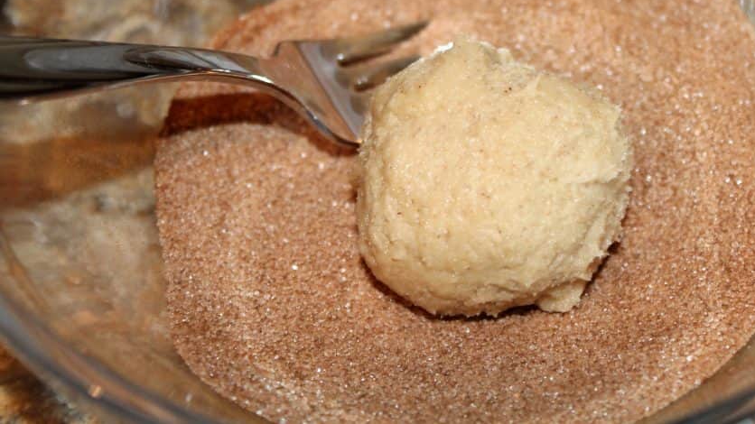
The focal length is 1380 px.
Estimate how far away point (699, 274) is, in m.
0.209
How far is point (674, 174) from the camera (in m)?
0.221
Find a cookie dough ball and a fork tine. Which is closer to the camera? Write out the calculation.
Cookie dough ball: pixel (489, 183), depth ≈ 20.1 cm
Fork tine: pixel (370, 42), depth ≈ 23.6 cm
Depths: 20.1 < 23.6
Closer to the camera: cookie dough ball
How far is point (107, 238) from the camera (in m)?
0.212
